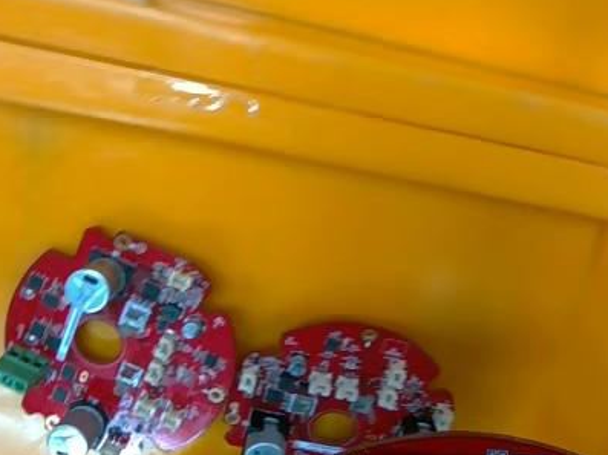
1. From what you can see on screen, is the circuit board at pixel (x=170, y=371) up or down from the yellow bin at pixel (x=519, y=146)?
down
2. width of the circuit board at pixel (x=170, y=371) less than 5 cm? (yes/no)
No
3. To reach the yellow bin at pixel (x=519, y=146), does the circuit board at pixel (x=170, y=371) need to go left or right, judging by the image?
right
